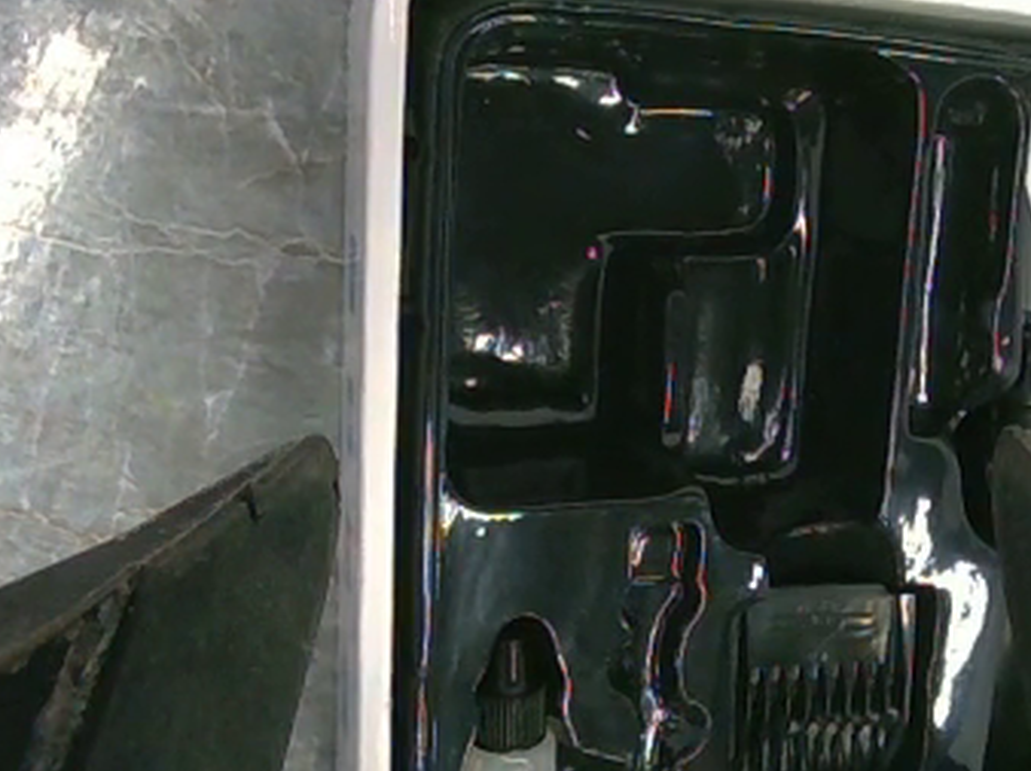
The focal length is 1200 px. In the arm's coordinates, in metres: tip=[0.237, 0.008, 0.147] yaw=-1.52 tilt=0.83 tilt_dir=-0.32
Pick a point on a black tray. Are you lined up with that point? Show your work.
Black tray: at (571, 278)
Going straight down, the gripper lands at: (460, 329)
Gap right in the image ≈ 0.026 m
Gap up in the image ≈ 0.010 m
Image right, in the arm's axes = (cos(yaw), sin(yaw)) = (cos(-1.52), sin(-1.52)) = (0.051, -0.999)
Image up, in the arm's axes = (-sin(yaw), cos(yaw)) = (0.999, 0.051)
Move = gap right × image right + gap up × image up = 0.026 × (0.051, -0.999) + 0.010 × (0.999, 0.051) = (0.011, -0.025) m
Goal = tip + move = (0.237, 0.008) + (0.011, -0.025) = (0.248, -0.017) m
Length of the move = √(0.011² + (-0.025)²) = 0.027 m
Lined up (within 0.02 m)? 0.027 ≥ 0.02, so no
